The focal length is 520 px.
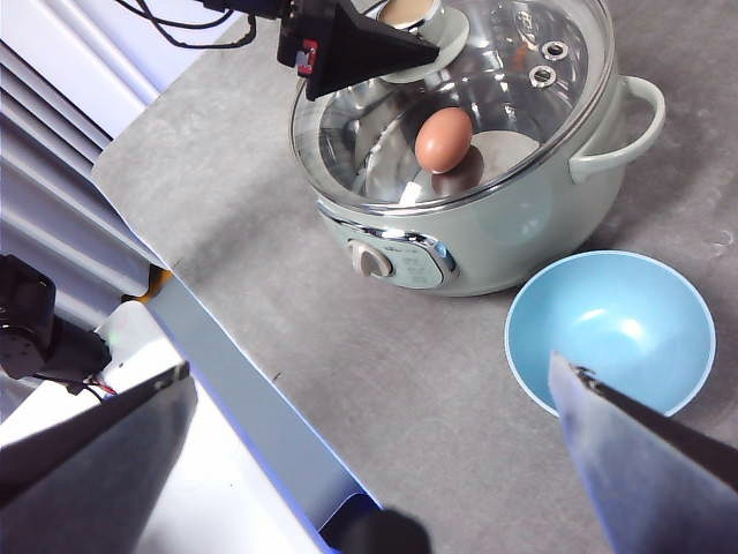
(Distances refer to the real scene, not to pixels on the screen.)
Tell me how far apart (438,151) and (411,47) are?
0.099 m

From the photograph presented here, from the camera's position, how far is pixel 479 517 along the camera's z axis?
352 millimetres

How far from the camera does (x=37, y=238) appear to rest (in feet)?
4.674

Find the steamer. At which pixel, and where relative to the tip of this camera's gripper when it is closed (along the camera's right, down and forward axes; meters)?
(519, 230), offset (0.094, -0.056, 0.211)

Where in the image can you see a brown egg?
[443, 139]

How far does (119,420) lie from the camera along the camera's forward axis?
9.5 cm

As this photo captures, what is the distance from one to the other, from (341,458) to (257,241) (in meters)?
0.265

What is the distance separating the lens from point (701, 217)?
393mm

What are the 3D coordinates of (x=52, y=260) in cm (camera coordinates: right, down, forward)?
(-92.6, -4.3, 148.6)

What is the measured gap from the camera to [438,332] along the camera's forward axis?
0.433m

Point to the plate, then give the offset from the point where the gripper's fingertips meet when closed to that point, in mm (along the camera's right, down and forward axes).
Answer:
[611,330], offset (166, 13, 237)

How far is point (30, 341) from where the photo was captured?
1.516 ft

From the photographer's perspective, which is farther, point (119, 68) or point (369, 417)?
point (119, 68)

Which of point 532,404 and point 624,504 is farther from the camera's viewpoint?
point 532,404

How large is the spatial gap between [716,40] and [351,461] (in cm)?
48.4

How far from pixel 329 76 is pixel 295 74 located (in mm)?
376

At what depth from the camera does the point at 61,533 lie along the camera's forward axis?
8.0cm

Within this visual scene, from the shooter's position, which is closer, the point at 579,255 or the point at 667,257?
the point at 579,255

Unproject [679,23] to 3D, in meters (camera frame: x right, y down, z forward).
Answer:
(0.284, -0.238, 0.491)

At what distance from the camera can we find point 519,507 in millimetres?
346
